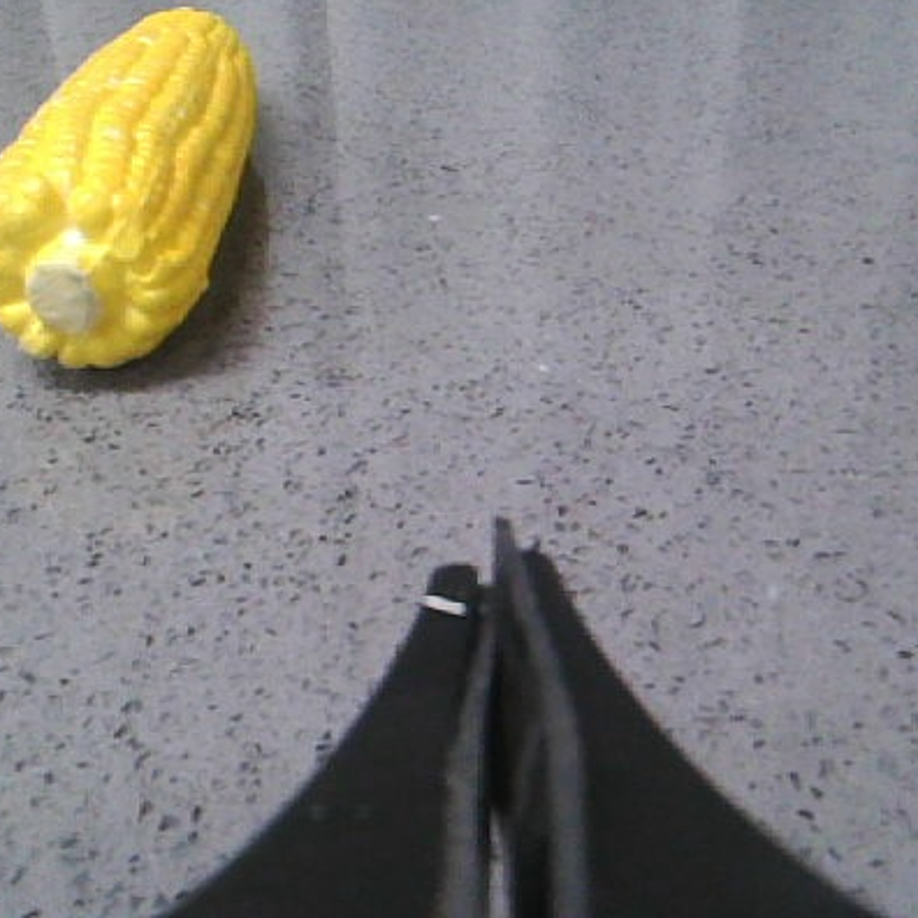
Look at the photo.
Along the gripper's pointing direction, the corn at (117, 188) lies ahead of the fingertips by 0.131 m.
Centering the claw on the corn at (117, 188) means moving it 0.078 m to the left and 0.017 m up.
